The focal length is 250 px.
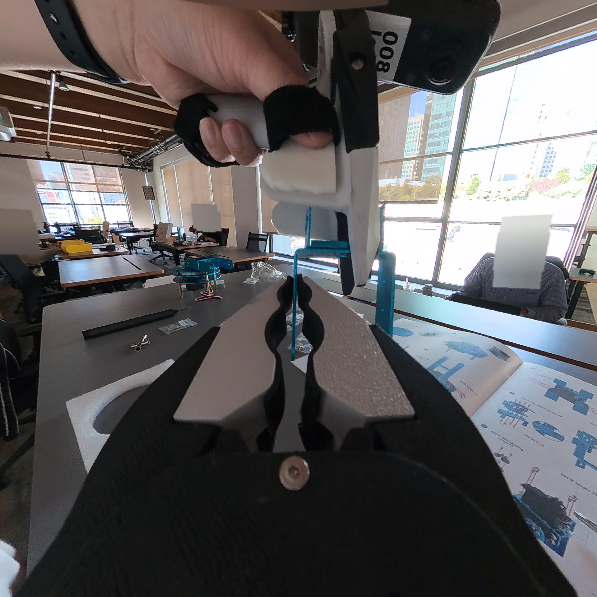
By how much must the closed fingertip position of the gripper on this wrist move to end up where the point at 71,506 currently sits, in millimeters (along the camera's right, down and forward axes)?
(-173, 173, 39)

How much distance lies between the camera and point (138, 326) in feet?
1.620

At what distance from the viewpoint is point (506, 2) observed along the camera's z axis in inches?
86.49

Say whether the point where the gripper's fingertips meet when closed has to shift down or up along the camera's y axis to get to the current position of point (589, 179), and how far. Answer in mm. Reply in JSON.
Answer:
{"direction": "up", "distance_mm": 1081}

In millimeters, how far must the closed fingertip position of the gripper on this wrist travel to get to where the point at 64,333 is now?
543

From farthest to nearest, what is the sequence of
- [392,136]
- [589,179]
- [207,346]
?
[392,136] > [589,179] > [207,346]

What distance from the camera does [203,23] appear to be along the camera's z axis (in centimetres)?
11.7

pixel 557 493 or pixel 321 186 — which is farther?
pixel 557 493

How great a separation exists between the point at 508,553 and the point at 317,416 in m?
0.045

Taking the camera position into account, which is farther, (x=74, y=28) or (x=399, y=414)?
(x=74, y=28)

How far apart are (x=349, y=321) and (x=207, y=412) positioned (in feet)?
0.189

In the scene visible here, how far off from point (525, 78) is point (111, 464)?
12.884 ft

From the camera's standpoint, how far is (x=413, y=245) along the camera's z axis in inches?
140.94

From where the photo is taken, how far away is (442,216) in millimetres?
3224

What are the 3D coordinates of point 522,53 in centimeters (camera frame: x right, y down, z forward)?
(206.9, -225.8, 231.3)

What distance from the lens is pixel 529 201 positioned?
2.637 meters

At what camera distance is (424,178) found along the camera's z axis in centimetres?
327.0

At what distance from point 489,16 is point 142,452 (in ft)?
0.817

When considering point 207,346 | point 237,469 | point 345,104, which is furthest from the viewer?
point 345,104

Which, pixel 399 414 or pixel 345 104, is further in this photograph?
pixel 345 104

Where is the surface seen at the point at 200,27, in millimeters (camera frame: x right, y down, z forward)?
(-46, -127, 118)

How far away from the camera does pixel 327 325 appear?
95 mm

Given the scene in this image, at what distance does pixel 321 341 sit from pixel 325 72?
14.6cm

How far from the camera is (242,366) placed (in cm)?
7.9

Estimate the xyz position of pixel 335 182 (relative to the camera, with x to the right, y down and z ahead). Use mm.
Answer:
(19, -58, 125)

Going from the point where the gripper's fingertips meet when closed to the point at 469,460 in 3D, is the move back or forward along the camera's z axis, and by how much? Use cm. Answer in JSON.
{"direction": "back", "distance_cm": 9.8}

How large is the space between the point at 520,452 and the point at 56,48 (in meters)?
0.460
